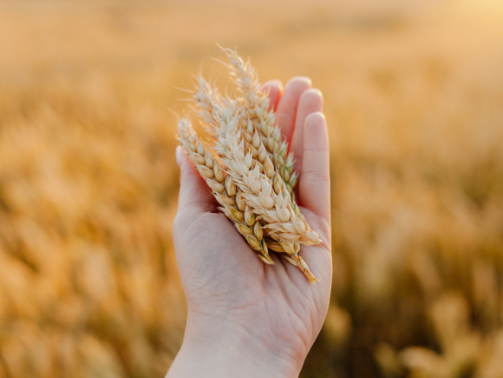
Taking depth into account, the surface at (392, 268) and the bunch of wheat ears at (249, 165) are 5 inches apart.
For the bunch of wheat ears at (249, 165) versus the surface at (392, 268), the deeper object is the surface at (392, 268).
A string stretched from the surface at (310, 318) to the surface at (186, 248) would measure 3 inches.
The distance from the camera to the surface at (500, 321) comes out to 10 inches.
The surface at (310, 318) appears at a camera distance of 8 inches.
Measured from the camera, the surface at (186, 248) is 8 inches away.
